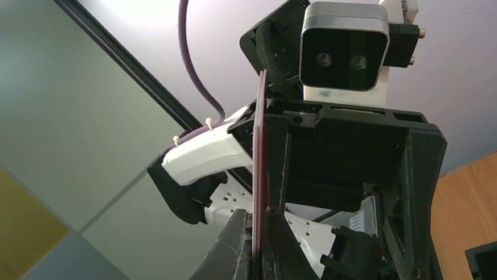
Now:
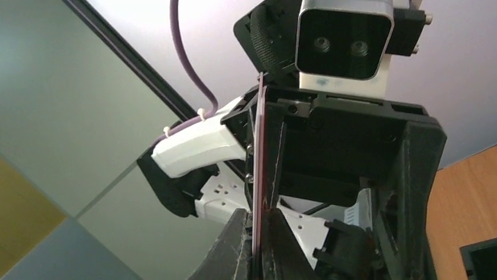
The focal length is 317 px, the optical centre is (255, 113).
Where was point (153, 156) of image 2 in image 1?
[163, 164]
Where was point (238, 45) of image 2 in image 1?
[244, 58]
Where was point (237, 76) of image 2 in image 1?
[243, 85]
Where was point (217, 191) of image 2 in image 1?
[225, 199]
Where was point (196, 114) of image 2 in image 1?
[201, 125]
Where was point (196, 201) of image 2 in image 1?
[205, 208]
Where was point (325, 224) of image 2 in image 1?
[332, 231]
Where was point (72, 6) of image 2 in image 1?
[79, 22]
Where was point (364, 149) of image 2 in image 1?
[371, 153]
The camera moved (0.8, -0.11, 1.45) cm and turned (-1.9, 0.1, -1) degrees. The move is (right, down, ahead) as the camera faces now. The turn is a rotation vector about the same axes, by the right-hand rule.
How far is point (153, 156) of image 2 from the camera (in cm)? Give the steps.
Same point in image 1: (163, 164)
Lens distortion: small
With the camera's turn undone = (163, 164) rotated by (1.9, -0.1, 1) degrees = (162, 152)
Shift in x = 162 - 153 = 9 px, too small to triangulate
Estimated depth ≈ 45.5 cm
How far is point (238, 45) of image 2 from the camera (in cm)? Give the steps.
Same point in image 1: (244, 58)
Lens distortion: small
With the camera's turn undone = (244, 58) rotated by (1.9, -0.1, 1) degrees = (244, 47)
Shift in x = 244 - 238 = 6 px, too small to triangulate
Estimated depth ≈ 67.1 cm
